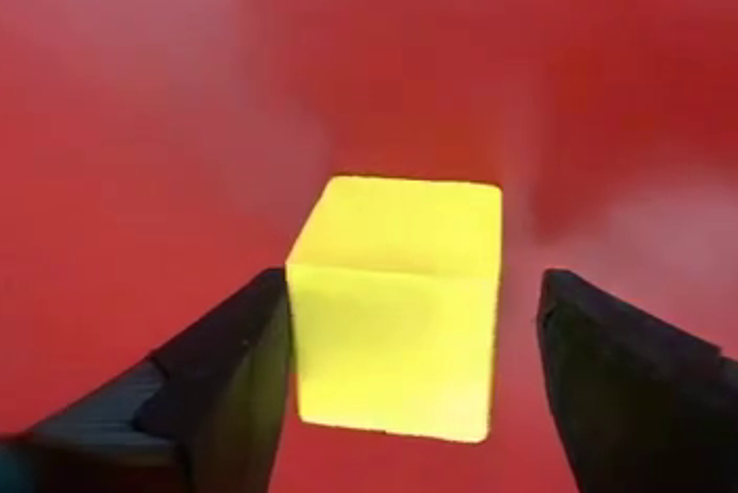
- is the yellow plastic bar block at (395,259) over 50 millimetres wide
- No
- Give me a length estimate for the yellow plastic bar block at (395,259).
- 41 millimetres
